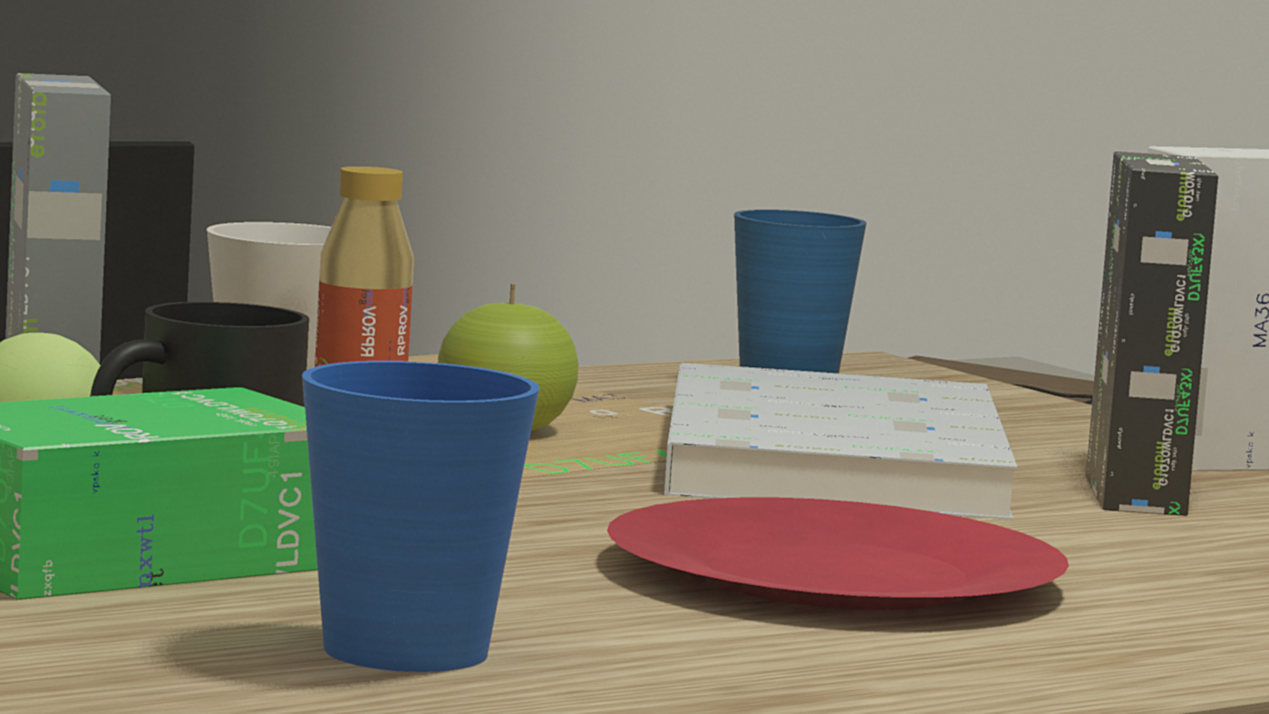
Q1. How far off is the book located at column 838, row 440 from whoever took this picture?
A1. 1.72 m

Q2. Compute the depth of the box located at column 151, row 491 in camera coordinates.
A2. 1.43 m

Q3. What is the distance between the camera and the cup located at column 413, row 506?
A3. 1.31 m

Q4. Distance of the spot at pixel column 1170, row 428 relative to the book located at column 838, row 440?
A4. 0.16 m

Q5. How far away from the viewer does the spot at pixel column 672, row 408 sit?
A5. 1.94 m

Q6. Answer this for the image: the spot at pixel column 69, row 97 closer to the camera than the spot at pixel column 108, row 342? Write 1 for yes and 0 for no.
A6. 1

